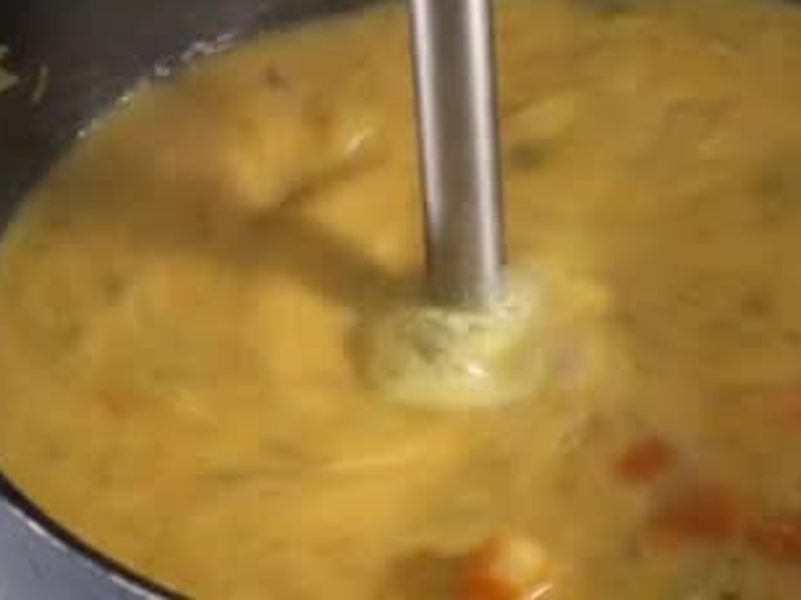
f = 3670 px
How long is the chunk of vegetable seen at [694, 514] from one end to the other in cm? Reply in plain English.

Tip to tip, the chunk of vegetable seen at [694, 514] measures about 2.1 cm.

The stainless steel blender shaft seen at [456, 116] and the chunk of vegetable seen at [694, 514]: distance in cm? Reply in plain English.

In the real scene, the stainless steel blender shaft seen at [456, 116] and the chunk of vegetable seen at [694, 514] are separated by 9.8 cm, point to point.

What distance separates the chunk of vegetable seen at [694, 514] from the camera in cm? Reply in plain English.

In camera coordinates, the chunk of vegetable seen at [694, 514] has a depth of 76.0 cm.

